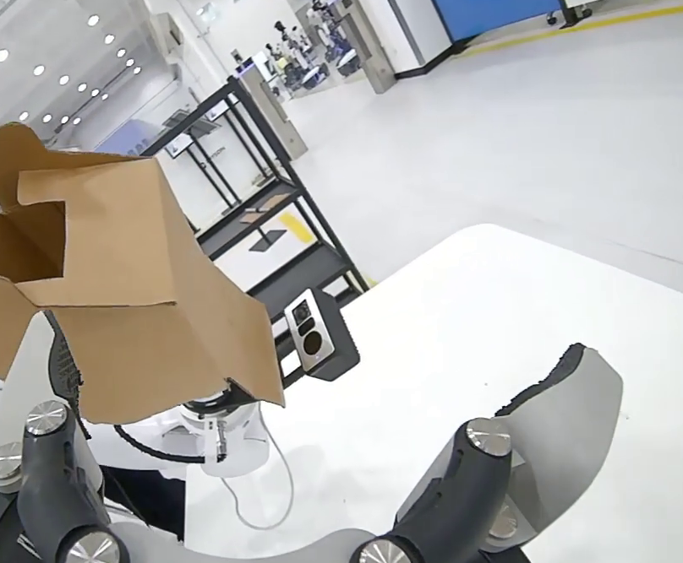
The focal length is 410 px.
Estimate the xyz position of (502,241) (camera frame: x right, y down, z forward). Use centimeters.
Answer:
(21.9, -5.5, 62.2)

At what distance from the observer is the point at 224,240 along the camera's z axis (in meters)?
1.41

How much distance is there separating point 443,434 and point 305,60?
5356 mm

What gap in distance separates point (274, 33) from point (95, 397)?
5.67 meters

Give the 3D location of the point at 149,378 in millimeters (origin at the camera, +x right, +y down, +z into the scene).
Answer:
(-92, 46, 180)

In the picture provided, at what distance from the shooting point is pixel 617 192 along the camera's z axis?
5.171 feet

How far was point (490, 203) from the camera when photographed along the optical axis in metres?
1.95

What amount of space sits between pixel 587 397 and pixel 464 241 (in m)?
0.61

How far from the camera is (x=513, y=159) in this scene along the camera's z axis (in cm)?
212.2

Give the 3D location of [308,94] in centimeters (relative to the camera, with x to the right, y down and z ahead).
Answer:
(-43.1, -231.0, 505.2)

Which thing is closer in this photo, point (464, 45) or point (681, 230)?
point (681, 230)

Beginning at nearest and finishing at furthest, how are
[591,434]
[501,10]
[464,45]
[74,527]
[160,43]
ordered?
[74,527] < [591,434] < [501,10] < [464,45] < [160,43]

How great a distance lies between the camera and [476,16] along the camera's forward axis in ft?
11.51

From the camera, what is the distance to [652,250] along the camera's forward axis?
4.313 ft

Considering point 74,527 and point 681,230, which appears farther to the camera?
point 681,230

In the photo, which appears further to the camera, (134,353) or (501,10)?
(501,10)

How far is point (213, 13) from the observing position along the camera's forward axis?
4805 millimetres

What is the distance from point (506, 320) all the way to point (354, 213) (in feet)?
7.28

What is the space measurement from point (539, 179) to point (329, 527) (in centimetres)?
182.6

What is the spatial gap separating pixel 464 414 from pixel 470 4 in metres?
3.97

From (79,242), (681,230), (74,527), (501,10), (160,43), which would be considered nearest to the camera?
(74,527)

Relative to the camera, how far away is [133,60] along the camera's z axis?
4.82 meters

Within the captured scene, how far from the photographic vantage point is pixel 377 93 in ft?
14.68
